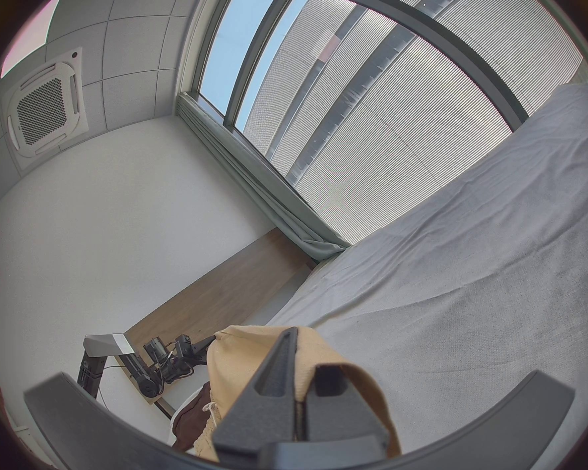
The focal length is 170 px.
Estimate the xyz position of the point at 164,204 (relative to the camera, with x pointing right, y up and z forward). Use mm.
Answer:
(-1011, 246, 1144)

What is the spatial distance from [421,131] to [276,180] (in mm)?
981

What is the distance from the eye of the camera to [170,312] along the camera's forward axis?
0.806m

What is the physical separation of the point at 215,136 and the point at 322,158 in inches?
40.92

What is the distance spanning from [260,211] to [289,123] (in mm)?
760

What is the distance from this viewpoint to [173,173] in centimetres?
130.5

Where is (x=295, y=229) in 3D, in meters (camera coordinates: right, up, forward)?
(0.015, 0.039, 1.294)

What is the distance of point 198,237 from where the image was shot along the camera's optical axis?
1147 mm

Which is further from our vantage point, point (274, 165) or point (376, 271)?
point (274, 165)

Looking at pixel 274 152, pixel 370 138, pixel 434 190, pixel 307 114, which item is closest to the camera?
pixel 434 190

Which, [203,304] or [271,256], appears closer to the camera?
[203,304]

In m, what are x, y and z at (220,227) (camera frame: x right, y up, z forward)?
(-0.567, 0.056, 1.261)

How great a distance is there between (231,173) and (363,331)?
5.059ft

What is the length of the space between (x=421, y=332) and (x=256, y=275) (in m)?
1.068

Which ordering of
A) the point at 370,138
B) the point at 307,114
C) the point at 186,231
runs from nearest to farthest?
the point at 370,138
the point at 307,114
the point at 186,231

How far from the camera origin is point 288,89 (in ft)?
3.252

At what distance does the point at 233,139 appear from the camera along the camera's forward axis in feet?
4.387

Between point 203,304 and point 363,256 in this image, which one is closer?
point 363,256

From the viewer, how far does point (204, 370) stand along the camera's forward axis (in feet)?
2.378

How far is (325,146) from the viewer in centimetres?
103.2

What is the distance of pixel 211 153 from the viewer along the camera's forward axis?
5.275 ft

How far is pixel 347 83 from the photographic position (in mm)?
771

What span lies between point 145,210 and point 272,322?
1.215 m
